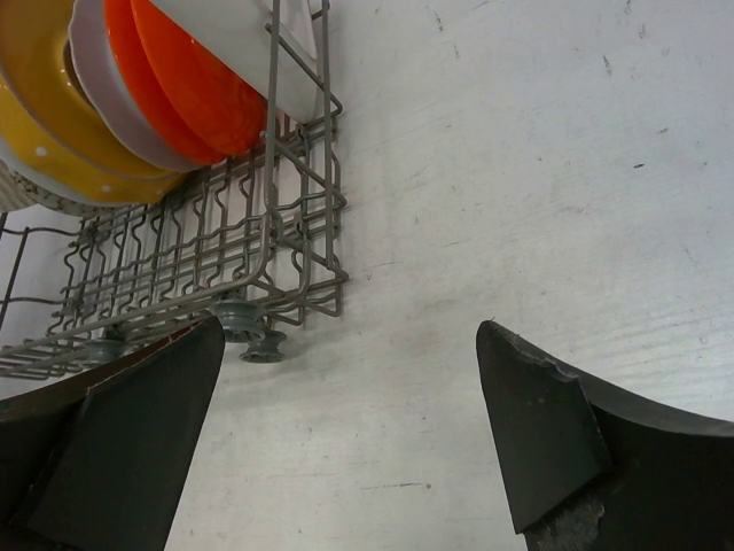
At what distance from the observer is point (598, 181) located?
24.1 cm

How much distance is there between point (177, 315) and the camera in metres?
0.264

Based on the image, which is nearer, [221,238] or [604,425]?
[604,425]

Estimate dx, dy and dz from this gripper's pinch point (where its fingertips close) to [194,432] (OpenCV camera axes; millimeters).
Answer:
(-43, 26, -23)

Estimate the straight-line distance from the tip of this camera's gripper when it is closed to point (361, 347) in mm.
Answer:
140

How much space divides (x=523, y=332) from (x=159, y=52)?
28.0 cm

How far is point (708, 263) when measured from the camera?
205 mm

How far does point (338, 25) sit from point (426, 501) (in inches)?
15.01

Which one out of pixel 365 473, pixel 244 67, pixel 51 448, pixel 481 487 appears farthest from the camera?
pixel 244 67

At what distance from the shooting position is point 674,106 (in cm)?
23.2

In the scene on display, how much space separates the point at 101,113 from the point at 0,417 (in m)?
0.322

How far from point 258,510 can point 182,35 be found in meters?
0.317

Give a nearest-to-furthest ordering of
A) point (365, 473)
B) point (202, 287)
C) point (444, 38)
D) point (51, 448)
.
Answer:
point (51, 448) → point (365, 473) → point (444, 38) → point (202, 287)

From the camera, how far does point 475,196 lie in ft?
0.909

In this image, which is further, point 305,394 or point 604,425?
point 305,394

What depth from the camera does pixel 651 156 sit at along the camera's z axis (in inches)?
9.09

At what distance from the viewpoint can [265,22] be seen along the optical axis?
279 mm

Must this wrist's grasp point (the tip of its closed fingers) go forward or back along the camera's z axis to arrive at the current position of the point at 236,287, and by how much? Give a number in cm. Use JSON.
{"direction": "forward", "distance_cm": 7.7}

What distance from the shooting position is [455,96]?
0.307 meters

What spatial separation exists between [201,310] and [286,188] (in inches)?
5.66

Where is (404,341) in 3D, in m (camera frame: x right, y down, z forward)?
(0.022, 0.036, 0.273)

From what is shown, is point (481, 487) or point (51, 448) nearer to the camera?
point (51, 448)

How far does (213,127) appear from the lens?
33.1 centimetres

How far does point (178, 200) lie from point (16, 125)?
0.475 feet

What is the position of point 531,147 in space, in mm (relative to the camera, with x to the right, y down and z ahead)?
(98, -81, 267)

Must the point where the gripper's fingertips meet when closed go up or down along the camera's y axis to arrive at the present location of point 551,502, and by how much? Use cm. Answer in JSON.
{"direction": "down", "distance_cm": 2.9}

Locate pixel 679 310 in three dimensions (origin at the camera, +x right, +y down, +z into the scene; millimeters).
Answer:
(144, 13, 205)
